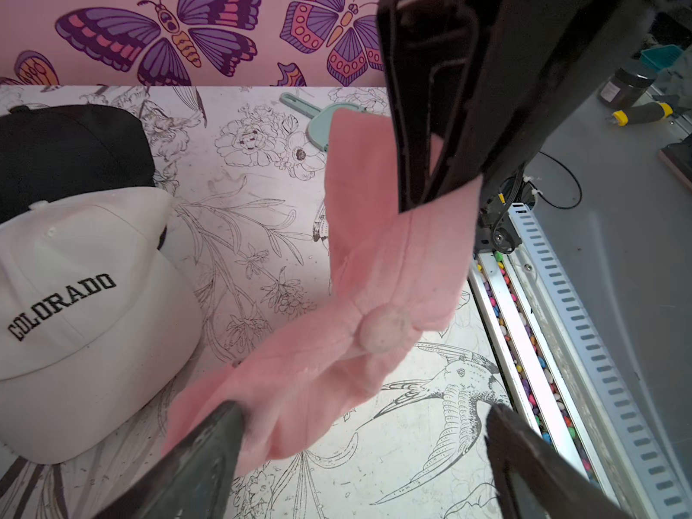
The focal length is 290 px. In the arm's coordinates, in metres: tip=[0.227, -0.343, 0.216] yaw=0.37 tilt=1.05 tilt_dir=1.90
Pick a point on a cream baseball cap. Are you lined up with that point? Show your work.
Cream baseball cap: pixel (83, 310)
Where the gripper would land if lowered vertically: (349, 442)
Gap right in the image ≈ -0.245 m
Gap up in the image ≈ 0.094 m
Image right, in the arm's axes = (cos(yaw), sin(yaw)) = (cos(0.37), sin(0.37)) = (0.932, 0.362)
Image up, in the arm's axes = (-sin(yaw), cos(yaw)) = (-0.362, 0.932)
Move = gap right × image right + gap up × image up = -0.245 × (0.932, 0.362) + 0.094 × (-0.362, 0.932) = (-0.262, -0.001) m
Goal = tip + move = (0.227, -0.343) + (-0.262, -0.001) = (-0.035, -0.344) m
Length of the move = √((-0.262)² + (-0.001)²) = 0.262 m
Lined up (within 0.02 m)? 0.262 ≥ 0.02, so no
